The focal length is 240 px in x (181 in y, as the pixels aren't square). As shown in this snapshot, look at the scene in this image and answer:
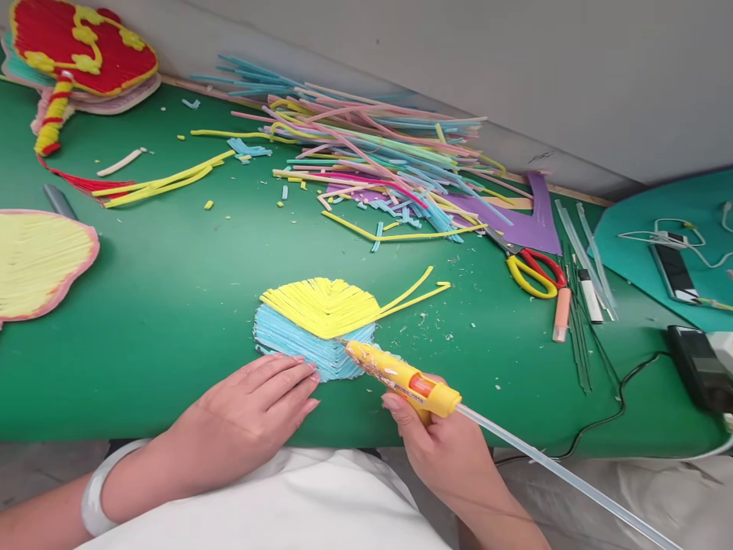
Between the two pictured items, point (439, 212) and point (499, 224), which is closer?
point (439, 212)

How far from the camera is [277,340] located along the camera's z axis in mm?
239

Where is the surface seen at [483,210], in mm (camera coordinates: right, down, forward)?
(198, -152, 487)

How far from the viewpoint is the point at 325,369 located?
0.818 feet

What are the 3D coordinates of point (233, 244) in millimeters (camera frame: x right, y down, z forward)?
(-161, -49, 264)

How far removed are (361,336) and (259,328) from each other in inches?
4.58

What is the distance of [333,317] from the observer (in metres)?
0.273

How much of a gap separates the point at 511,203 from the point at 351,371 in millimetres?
495

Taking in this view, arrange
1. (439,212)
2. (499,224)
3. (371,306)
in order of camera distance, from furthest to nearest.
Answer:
1. (499,224)
2. (439,212)
3. (371,306)

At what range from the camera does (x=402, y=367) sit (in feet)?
0.690

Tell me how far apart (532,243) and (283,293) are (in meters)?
0.458

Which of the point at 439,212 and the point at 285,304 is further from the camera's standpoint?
the point at 439,212

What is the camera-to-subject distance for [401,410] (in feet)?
0.685

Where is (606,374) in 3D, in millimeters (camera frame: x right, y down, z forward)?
(347, 200, 445)

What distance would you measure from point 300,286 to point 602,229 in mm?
671

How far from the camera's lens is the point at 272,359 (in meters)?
0.218

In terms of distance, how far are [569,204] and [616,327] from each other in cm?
33.2

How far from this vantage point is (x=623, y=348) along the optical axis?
0.486m

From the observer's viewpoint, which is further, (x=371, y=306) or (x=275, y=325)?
(x=371, y=306)

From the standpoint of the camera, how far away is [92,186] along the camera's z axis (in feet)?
0.696

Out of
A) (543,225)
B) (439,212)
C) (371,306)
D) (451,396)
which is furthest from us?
(543,225)

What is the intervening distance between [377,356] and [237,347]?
5.46 inches

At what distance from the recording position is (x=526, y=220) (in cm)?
52.5
